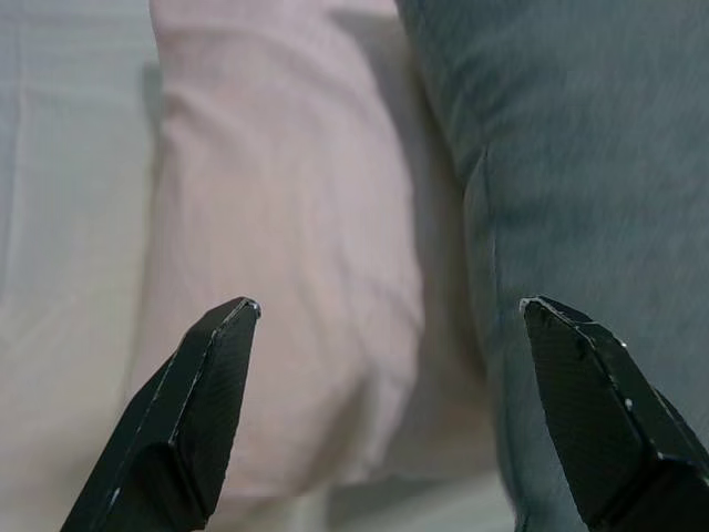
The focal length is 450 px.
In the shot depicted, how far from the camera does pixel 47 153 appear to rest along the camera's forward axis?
0.423 m

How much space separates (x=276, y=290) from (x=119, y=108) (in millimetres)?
364

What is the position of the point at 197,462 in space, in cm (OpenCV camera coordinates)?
(-2.6, 3.3, 7.5)

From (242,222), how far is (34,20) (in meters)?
0.524

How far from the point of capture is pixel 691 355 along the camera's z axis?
130mm

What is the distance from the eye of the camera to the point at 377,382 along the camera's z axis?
0.197 meters

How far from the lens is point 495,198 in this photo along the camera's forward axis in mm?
162

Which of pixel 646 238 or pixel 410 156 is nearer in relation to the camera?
pixel 646 238

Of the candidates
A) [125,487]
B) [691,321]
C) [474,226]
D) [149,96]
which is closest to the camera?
[125,487]

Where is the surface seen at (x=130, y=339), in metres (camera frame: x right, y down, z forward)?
(-0.164, 0.055, 0.326)

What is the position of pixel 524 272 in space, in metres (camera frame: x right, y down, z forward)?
(0.056, 0.003, 0.149)

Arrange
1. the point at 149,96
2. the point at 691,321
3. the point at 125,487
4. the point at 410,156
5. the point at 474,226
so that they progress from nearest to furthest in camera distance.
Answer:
1. the point at 125,487
2. the point at 691,321
3. the point at 474,226
4. the point at 410,156
5. the point at 149,96

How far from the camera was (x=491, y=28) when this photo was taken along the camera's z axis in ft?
0.564

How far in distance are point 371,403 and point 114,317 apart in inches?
9.17

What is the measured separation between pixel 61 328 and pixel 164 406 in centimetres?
31.8

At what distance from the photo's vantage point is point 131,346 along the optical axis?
323 millimetres

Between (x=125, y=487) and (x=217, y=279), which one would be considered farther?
(x=217, y=279)

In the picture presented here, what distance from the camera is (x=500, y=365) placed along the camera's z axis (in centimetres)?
15.3

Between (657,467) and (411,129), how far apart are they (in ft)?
0.639

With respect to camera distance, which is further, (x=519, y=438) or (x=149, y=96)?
(x=149, y=96)

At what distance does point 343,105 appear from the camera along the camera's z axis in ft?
0.797

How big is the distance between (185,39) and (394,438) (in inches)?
10.73

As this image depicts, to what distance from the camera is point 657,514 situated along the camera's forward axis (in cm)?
6.8
